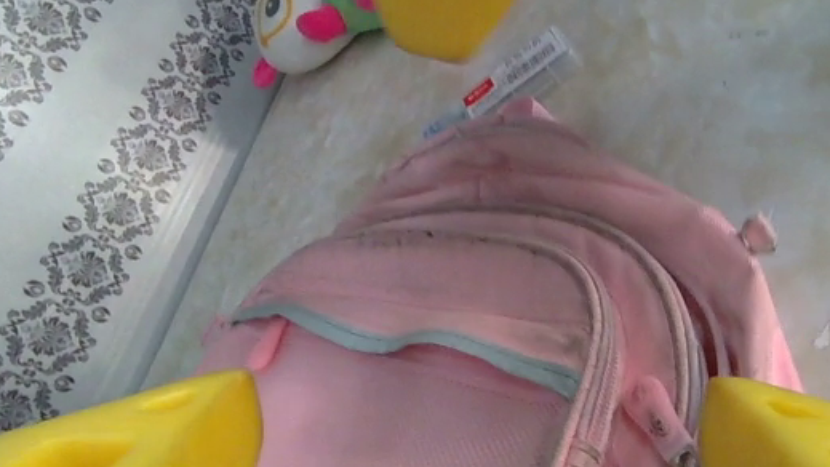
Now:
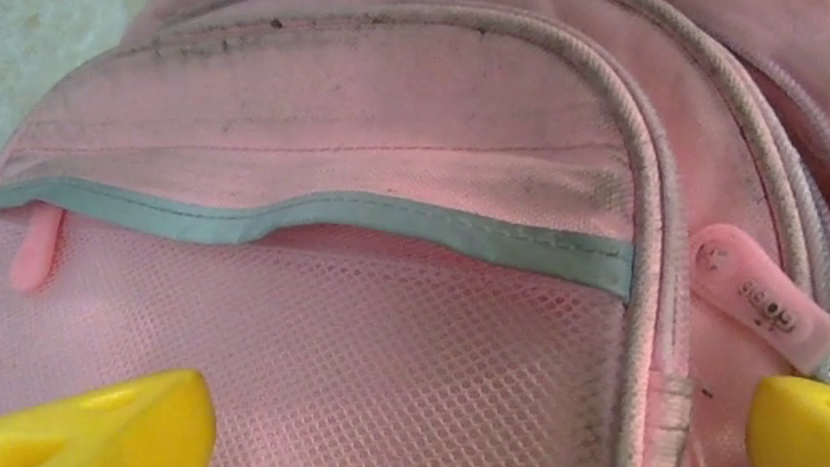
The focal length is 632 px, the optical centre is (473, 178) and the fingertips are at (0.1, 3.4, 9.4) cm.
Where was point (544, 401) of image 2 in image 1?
[521, 451]
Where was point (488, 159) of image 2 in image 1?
[521, 322]
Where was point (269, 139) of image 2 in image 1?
[411, 299]
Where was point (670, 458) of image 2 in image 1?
out of view
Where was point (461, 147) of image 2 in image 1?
[509, 315]
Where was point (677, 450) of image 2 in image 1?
out of view
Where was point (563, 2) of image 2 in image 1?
[590, 241]
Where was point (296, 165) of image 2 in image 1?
[423, 315]
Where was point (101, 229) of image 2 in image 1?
[308, 337]
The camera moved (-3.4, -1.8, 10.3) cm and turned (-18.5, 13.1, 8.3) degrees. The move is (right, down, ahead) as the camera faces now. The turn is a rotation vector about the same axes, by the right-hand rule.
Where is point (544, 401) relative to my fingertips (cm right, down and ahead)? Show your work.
In image 1: (521, 451)
Lens distortion: small
Corrected for the turn = (521, 451) rotated by (18.5, -13.1, -8.3) degrees = (399, 233)
Shift in y = 233 − 401 = -168 px
Pixels from centre = 233 − 178 = 55 px
Depth = (focal length × move down − pixels from centre × move ahead) ÷ shift = (632 × (-1.8) − 55 × 10.3) ÷ (-168) = (-1137.6 − 566.5) ÷ (-168) = -1704.1 ÷ (-168) = 10.1 cm
Right of the camera = (x − centre x) × depth ÷ focal length = (544 − 473) × 10.1 ÷ 632 = 1.1 cm
Down from the camera = (y − centre y) × depth ÷ focal length = (401 − 178) × 10.1 ÷ 632 = 3.6 cm
Offset = (right, down, depth) − fingertips = (1.1, 3.6, 10.1) − (0.1, 3.4, 9.4) = (1.0, 0.2, 0.7) cm
Between the fingers? maybe
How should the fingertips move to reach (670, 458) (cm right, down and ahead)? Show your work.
In image 1: out of view, so can't triangulate
Depth by eye ≈ 9.2 cm
Right of the camera = (x − centre x) × depth ÷ focal length = (670 − 473) × 9.2 ÷ 632 = 2.9 cm
Down from the camera = (y − centre y) × depth ÷ focal length = (458 − 178) × 9.2 ÷ 632 = 4.1 cm
Offset = (right, down, depth) − fingertips = (2.9, 4.1, 9.2) − (0.1, 3.4, 9.4) = (2.8, 0.7, -0.2) cm
Between the fingers? maybe
